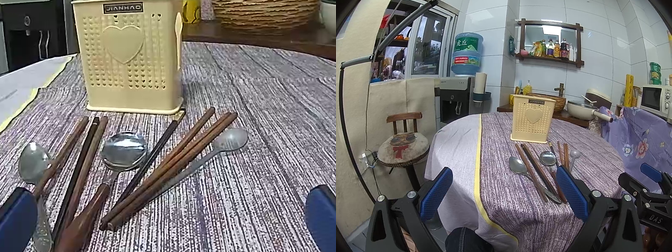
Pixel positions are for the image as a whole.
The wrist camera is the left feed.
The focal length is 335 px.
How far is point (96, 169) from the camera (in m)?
0.316
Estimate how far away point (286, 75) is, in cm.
58.9
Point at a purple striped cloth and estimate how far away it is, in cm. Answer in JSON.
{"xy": [251, 232], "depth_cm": 22.1}
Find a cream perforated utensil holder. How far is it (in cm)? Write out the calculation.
Position in the image: (134, 56)
Endpoints: (80, 55), (182, 54)
Span in pixels = √((182 − 80)² + (55 − 54)²) = 102 px
Real span ≈ 13.6 cm
Depth = focal length × real span / span in pixels = 335 × 13.6 / 102 = 44.7 cm
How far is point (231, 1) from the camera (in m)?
0.978
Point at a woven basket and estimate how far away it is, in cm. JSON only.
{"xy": [265, 7], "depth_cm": 93.0}
